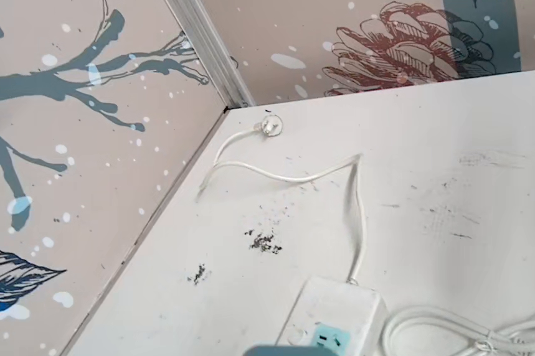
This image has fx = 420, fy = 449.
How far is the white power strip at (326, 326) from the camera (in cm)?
37.8
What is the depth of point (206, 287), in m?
0.511
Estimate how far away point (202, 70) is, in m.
0.806
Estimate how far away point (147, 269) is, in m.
0.579
